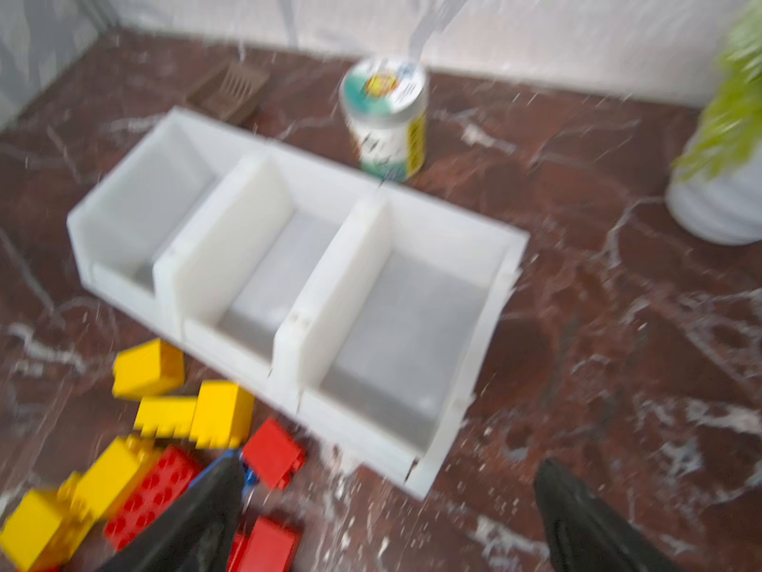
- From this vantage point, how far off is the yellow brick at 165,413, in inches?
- 10.1 in
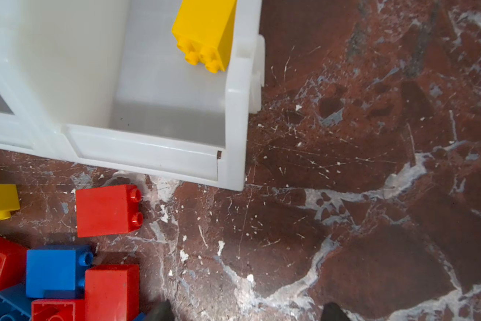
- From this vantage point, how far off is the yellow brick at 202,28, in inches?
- 6.0 in
